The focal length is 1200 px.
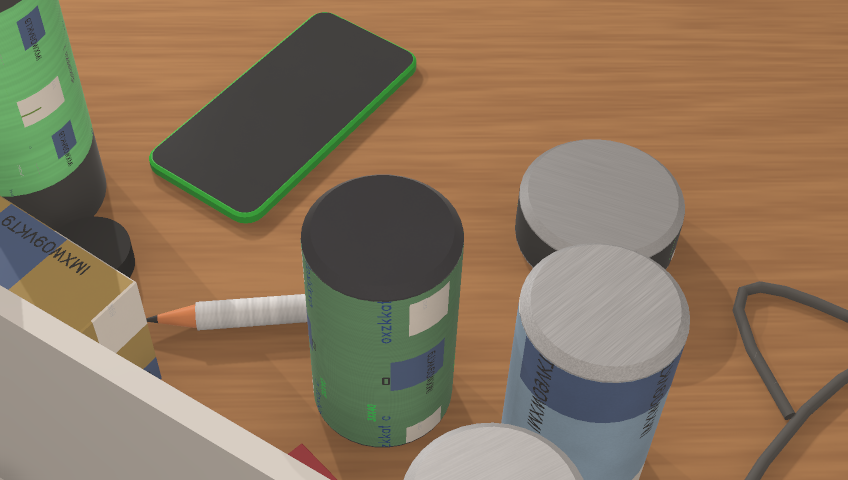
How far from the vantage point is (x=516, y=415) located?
499mm

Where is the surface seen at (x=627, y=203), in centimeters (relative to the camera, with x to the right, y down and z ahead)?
(10.3, -1.9, 61.0)

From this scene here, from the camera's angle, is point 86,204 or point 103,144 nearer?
point 86,204

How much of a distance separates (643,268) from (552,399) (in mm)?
63

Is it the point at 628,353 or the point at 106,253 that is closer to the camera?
the point at 628,353

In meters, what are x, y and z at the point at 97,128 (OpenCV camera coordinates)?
(-0.186, -0.063, 0.683)

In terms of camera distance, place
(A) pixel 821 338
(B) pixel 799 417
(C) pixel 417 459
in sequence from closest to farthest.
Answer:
1. (C) pixel 417 459
2. (B) pixel 799 417
3. (A) pixel 821 338

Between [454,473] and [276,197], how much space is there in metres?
0.268

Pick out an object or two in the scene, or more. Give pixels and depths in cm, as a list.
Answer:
- can [598,201]: 61.0 cm

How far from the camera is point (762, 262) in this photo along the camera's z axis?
0.633 m

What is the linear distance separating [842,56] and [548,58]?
18.2cm

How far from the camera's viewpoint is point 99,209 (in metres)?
0.645

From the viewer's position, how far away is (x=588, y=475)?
499mm

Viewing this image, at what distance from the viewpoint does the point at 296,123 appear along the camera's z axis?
678mm

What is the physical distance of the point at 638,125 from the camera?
2.280 feet

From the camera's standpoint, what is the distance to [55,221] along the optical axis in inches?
24.40

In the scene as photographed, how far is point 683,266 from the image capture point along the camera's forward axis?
24.80 inches

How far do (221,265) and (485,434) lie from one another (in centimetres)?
24.2
